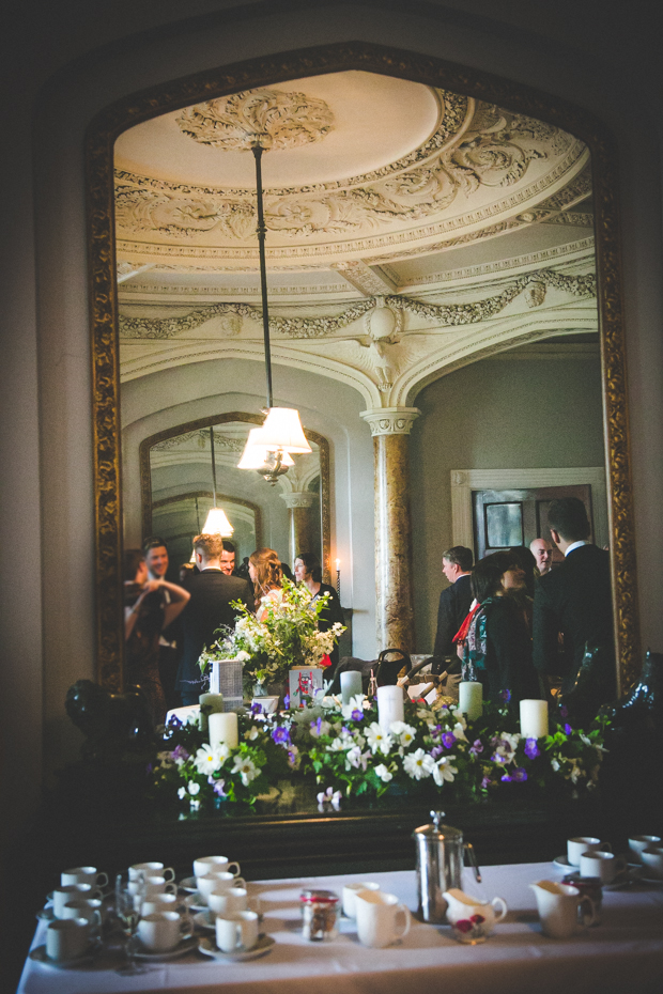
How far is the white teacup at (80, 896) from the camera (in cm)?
194.3
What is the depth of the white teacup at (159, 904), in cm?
185.9
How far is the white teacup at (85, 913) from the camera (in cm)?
186.3
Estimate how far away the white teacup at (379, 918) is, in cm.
179.1
